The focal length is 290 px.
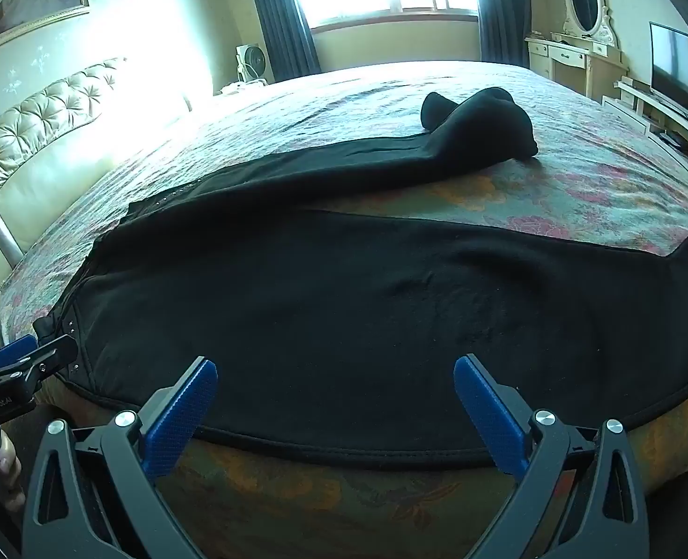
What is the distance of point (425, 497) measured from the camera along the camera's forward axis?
0.104 metres

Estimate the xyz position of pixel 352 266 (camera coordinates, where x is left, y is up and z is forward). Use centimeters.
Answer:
(-0.6, 1.0, 22.1)

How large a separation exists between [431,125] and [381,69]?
37.71 inches

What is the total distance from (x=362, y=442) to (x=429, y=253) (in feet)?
0.480

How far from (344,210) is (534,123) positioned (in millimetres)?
437

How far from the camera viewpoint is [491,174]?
0.941 feet

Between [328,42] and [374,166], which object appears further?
[328,42]

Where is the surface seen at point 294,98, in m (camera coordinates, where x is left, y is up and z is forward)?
(0.162, 0.604, 0.812)

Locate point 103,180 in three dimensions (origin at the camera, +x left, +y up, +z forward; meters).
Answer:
(0.928, 0.380, 0.771)

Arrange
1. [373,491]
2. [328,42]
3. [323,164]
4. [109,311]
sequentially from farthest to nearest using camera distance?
[328,42] → [323,164] → [109,311] → [373,491]

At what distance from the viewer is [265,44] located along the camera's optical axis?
217.5 centimetres

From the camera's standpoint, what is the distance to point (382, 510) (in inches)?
4.08

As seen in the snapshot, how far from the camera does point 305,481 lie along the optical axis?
121 millimetres

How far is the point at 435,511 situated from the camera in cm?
9.7

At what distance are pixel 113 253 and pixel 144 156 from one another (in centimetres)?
78.4

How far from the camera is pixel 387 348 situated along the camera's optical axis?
16.8cm

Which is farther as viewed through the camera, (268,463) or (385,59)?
(385,59)

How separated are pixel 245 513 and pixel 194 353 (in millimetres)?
120

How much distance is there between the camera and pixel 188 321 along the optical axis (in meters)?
0.210

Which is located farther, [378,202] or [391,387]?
[378,202]

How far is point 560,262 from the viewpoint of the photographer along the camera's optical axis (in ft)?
0.599

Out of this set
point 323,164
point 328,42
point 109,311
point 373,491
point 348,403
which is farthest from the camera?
point 328,42

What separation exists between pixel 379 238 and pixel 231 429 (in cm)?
18.2
